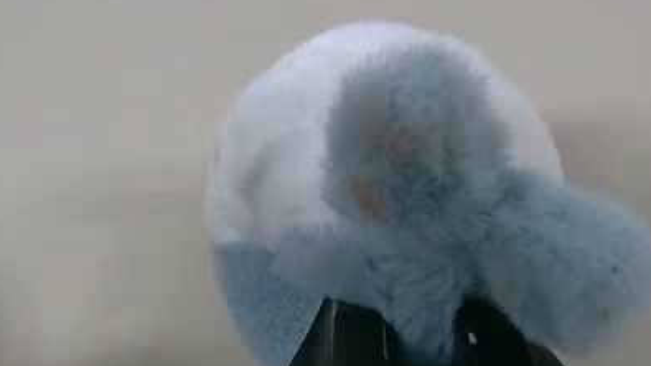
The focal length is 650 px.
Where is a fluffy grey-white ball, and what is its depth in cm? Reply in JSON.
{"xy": [384, 147], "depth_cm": 7.2}
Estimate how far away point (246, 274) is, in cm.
9.9
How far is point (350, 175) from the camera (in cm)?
7.4
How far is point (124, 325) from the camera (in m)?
0.18
